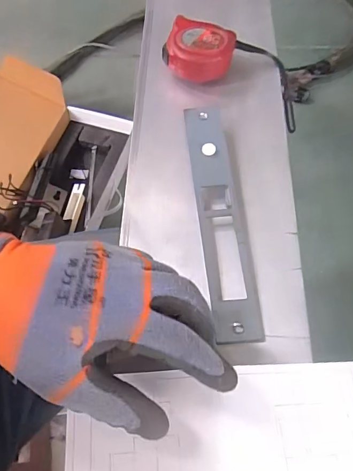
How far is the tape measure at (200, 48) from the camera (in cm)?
43.0
